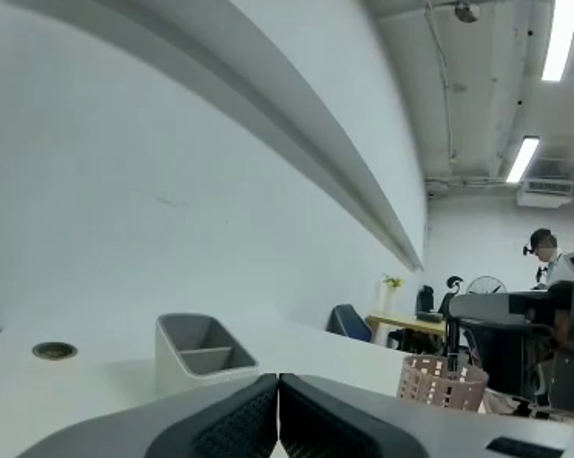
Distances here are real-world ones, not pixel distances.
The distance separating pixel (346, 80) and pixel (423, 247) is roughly 13 ft.
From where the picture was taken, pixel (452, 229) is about 14 ft away.
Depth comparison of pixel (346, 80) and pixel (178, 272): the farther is pixel (346, 80).
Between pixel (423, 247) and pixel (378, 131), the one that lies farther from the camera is pixel (423, 247).
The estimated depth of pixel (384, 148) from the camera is 5 ft.
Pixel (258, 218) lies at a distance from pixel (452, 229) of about 17 ft.
